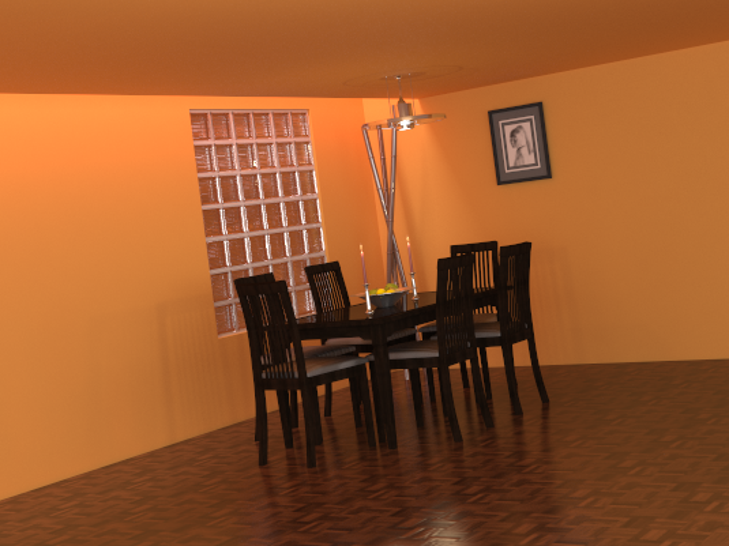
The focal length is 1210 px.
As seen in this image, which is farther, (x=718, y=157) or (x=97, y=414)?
(x=718, y=157)

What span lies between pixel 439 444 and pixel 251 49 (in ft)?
6.26

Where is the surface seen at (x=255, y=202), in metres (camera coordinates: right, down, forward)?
(-0.62, -0.41, 6.89)

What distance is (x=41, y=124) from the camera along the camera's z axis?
18.4ft

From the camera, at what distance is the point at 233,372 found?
6.59 m

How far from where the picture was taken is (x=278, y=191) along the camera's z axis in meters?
7.06

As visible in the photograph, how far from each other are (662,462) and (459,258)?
1.34 metres

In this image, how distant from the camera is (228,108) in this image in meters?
6.71

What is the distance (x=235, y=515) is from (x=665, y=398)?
7.49 ft

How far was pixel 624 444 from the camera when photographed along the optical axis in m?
4.83

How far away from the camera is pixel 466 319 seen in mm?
5520

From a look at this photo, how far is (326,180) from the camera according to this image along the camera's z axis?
743cm

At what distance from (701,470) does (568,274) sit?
295 cm

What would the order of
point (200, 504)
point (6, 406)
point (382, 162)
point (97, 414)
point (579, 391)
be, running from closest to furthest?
1. point (200, 504)
2. point (6, 406)
3. point (97, 414)
4. point (579, 391)
5. point (382, 162)

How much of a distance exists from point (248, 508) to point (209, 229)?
2.32 m

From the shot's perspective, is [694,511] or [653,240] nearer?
[694,511]

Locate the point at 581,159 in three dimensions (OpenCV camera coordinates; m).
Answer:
(1.26, -0.66, 7.01)

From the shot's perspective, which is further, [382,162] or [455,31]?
[382,162]

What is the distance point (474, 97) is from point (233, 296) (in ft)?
6.46

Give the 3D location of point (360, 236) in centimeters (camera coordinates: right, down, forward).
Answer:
(-3, -24, 768)

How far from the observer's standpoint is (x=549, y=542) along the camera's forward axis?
3628mm

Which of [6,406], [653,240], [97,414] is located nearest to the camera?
[6,406]

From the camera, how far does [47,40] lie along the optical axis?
381 cm
